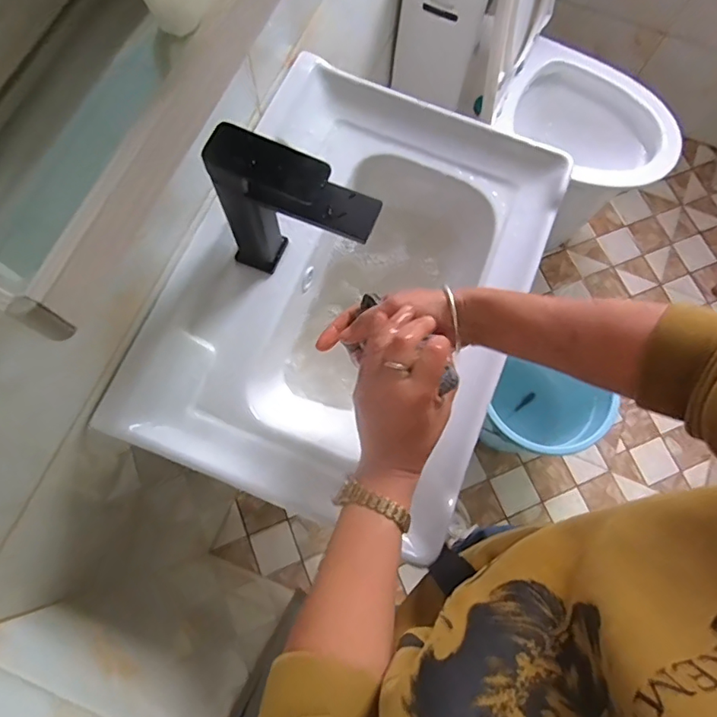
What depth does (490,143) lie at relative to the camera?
62.8cm

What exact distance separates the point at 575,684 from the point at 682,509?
9.5cm

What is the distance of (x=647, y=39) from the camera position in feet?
4.814

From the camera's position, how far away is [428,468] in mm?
527

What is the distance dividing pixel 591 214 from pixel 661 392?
4.303 ft

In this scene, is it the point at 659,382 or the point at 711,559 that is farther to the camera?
the point at 659,382

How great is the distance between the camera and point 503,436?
1090mm

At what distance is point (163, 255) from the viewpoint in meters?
0.531

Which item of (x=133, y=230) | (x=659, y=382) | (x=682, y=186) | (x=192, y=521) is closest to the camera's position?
(x=659, y=382)

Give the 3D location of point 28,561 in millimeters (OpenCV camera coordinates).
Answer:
(-320, 197, 490)

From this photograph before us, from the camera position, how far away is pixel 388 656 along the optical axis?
0.325 meters

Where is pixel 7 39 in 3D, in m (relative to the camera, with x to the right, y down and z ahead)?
(-0.186, -0.170, 0.269)

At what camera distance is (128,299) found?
519 mm

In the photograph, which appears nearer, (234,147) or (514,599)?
(514,599)

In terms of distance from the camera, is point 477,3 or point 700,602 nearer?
point 700,602

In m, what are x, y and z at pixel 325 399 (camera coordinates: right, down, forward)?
(-0.041, 0.051, 0.638)

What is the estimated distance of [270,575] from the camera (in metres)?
1.241

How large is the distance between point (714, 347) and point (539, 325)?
118 mm

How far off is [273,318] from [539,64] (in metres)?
1.121

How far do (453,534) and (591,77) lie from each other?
3.816 feet

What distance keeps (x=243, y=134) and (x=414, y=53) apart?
2.491ft

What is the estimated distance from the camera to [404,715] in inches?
9.28

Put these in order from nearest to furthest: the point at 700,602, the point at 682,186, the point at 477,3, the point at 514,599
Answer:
1. the point at 700,602
2. the point at 514,599
3. the point at 477,3
4. the point at 682,186
